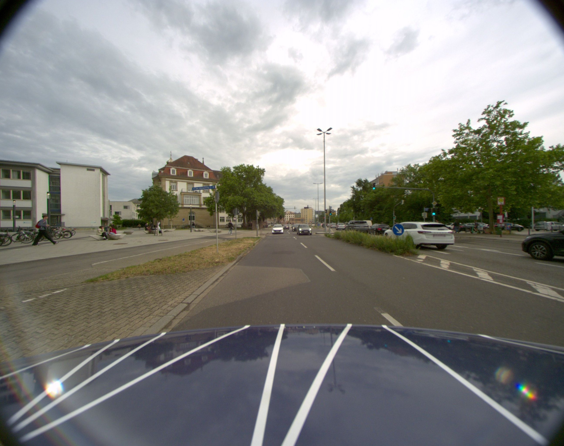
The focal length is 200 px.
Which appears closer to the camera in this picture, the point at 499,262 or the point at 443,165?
the point at 499,262

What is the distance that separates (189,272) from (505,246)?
18.3 meters

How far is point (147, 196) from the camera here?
21336 millimetres

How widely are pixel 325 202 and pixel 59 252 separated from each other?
25.2 meters

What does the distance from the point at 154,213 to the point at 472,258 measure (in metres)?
24.6

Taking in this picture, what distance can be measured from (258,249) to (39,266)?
360 inches

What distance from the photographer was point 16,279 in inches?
223

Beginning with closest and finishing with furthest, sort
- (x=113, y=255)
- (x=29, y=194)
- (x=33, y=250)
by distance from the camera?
(x=113, y=255)
(x=33, y=250)
(x=29, y=194)

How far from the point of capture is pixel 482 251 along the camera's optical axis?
1093cm

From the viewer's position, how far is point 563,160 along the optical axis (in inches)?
686

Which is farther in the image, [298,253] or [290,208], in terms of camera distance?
[290,208]

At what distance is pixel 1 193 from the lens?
30.6 metres

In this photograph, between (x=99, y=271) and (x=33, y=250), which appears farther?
(x=33, y=250)

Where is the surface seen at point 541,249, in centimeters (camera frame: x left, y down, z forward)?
(-976, 90, 749)

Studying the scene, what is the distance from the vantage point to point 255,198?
44059 mm

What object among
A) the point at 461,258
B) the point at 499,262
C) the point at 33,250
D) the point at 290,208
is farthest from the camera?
the point at 290,208

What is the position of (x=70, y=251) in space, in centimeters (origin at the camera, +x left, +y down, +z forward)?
(1114, 138, 1038)

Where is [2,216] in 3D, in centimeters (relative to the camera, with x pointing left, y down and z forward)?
(4346, -133, 3064)

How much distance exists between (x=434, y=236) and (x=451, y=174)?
17.5 metres

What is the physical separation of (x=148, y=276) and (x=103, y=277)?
130cm

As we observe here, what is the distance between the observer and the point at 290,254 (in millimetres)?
10677

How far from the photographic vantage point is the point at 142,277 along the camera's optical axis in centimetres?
585

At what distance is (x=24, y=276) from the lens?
591 centimetres
